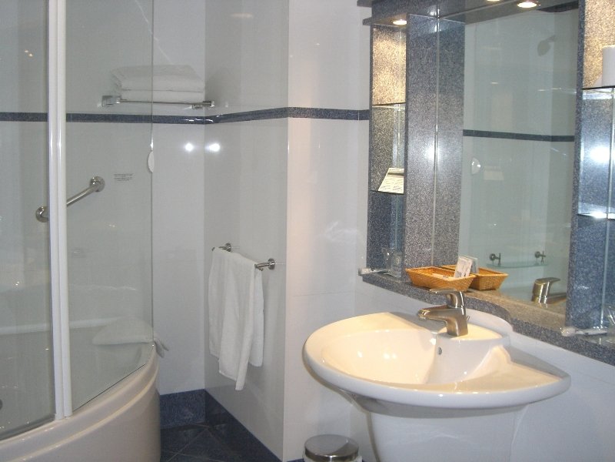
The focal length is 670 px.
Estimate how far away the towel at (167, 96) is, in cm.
306.4
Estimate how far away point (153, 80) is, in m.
3.00
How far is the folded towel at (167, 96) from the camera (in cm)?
306.4
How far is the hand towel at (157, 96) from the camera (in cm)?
306.4
